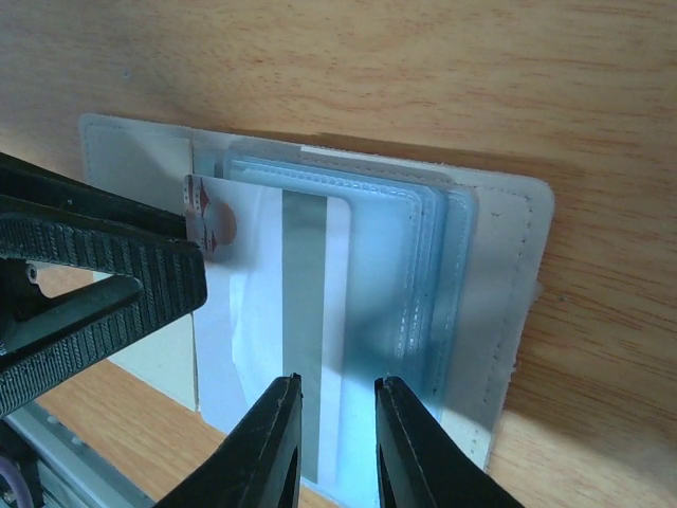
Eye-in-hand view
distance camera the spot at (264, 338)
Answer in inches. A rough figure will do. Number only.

5

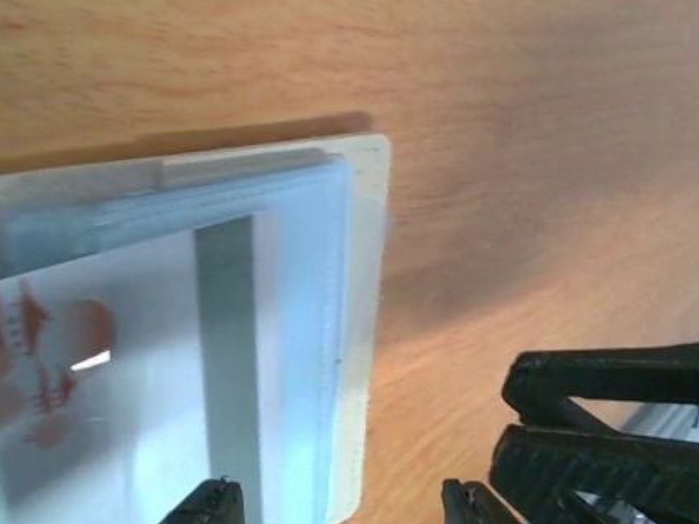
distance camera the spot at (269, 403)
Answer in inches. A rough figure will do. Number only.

5

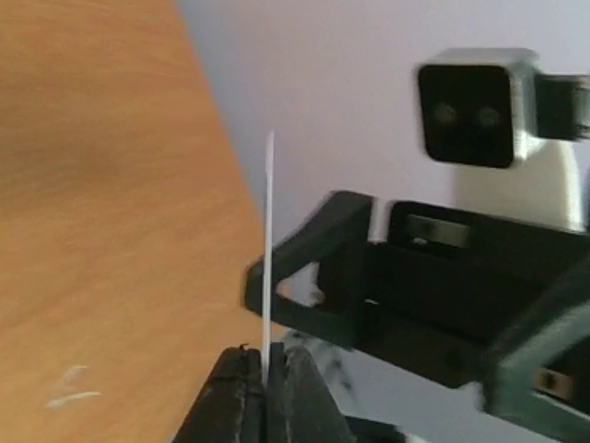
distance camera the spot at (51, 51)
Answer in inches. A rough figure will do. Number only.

20

